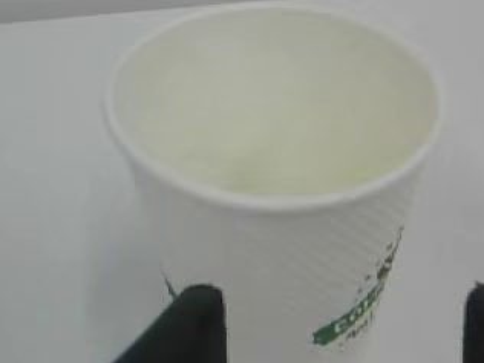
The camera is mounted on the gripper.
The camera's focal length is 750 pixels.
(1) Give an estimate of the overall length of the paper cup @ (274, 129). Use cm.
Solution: 10.8
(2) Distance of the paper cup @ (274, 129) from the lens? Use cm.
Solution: 23.8
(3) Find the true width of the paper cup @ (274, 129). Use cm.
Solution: 7.0
